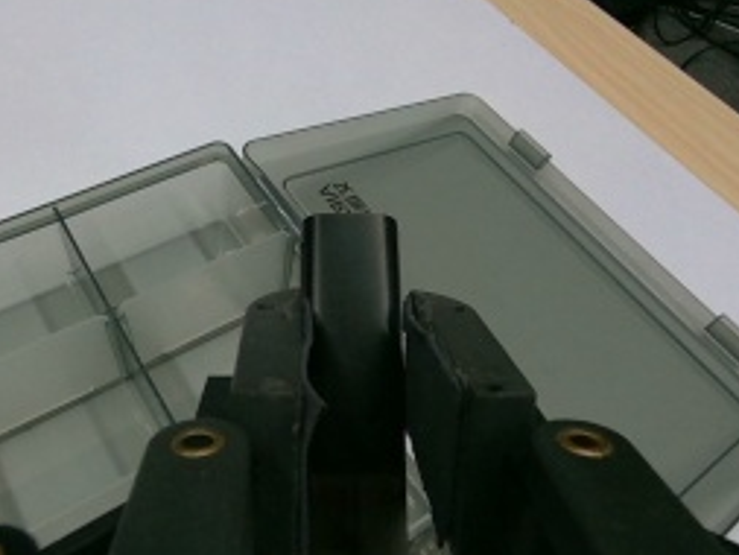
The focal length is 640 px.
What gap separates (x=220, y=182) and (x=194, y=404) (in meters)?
0.085

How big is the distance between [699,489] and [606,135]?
182mm

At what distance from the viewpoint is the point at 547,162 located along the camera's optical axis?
30.3 cm

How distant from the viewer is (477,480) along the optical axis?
7.4 cm

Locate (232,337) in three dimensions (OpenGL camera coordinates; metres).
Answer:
(-0.051, -0.022, -0.229)

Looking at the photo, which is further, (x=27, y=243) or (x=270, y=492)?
(x=27, y=243)

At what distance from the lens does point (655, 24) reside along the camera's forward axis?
5.333 feet

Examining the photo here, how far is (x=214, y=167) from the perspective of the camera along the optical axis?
23.3cm

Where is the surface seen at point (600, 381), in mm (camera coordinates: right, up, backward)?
(86, -39, -246)

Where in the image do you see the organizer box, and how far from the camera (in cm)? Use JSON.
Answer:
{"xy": [48, 351], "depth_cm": 17.5}

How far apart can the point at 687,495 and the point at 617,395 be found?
0.040m

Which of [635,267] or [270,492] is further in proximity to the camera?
[635,267]

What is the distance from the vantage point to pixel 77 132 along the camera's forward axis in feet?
0.900

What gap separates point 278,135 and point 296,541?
0.780 feet

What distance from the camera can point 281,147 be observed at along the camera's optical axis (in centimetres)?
28.5

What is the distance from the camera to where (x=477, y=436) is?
7.3cm

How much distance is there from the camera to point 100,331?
18.2cm

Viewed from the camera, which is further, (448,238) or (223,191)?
(448,238)
